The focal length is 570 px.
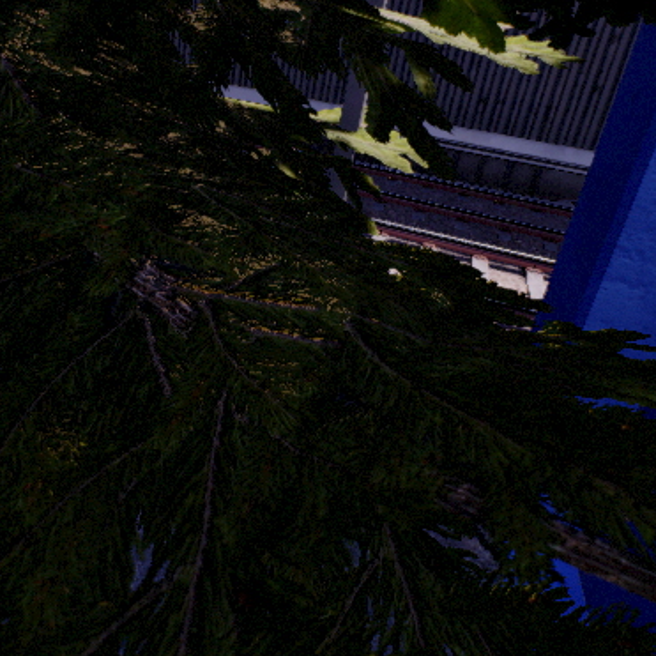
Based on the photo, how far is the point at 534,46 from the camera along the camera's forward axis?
3599 mm

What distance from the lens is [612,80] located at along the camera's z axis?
9422 mm

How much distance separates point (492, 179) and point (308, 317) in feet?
33.1

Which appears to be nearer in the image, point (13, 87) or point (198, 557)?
point (198, 557)

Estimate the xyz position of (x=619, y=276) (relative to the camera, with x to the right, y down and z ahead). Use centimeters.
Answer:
(169, -34, 362)

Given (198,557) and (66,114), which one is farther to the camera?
(66,114)

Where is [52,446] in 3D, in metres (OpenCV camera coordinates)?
(-0.42, 0.17, 0.84)

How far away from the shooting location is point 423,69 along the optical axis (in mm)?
2797

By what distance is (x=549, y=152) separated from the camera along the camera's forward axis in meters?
9.96

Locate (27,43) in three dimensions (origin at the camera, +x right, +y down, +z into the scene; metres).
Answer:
(-1.22, -1.16, 2.01)

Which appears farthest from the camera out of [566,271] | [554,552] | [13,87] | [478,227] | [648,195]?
[478,227]

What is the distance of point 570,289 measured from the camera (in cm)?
407

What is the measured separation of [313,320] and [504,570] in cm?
55

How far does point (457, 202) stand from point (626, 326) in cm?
897

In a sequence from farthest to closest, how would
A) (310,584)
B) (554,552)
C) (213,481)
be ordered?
(310,584) → (213,481) → (554,552)

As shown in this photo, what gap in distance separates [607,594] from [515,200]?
1011 cm

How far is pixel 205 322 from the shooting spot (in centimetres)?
108

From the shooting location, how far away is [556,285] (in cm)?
444

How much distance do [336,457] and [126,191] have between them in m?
0.96

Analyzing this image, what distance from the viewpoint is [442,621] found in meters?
1.06

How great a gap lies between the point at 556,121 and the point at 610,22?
770cm

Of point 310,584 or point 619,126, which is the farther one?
point 619,126

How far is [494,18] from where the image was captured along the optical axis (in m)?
2.93
